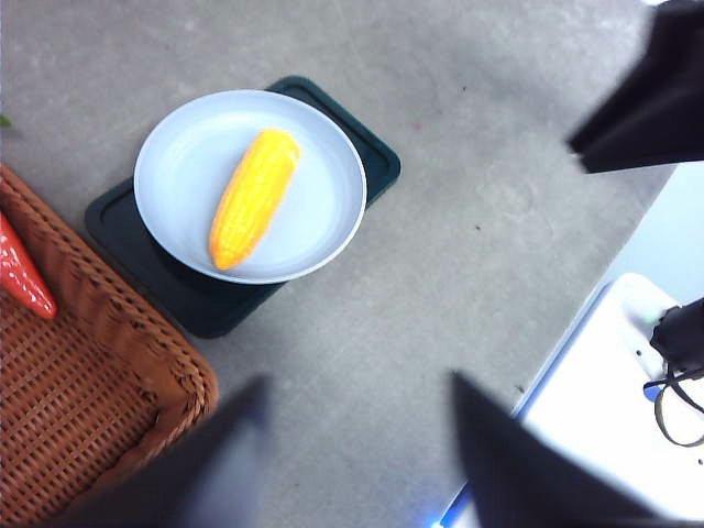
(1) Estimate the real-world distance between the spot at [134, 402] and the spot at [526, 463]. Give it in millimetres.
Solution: approximately 356 mm
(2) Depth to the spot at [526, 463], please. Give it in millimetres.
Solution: approximately 79 mm
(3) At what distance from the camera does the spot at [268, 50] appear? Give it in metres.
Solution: approximately 0.561 m
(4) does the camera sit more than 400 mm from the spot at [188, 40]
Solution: yes
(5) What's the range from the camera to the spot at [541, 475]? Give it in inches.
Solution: approximately 3.0 in
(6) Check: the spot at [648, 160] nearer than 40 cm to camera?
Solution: yes
